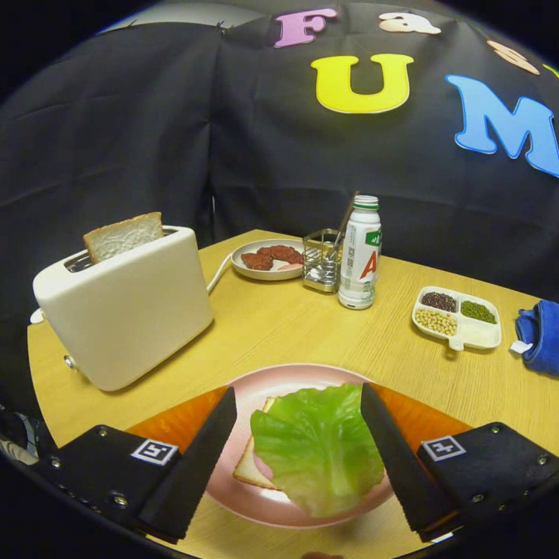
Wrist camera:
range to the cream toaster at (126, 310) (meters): 0.231
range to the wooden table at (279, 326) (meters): 0.379
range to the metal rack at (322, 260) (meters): 0.450
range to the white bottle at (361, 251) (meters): 0.367
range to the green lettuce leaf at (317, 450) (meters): 0.153
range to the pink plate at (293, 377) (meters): 0.266
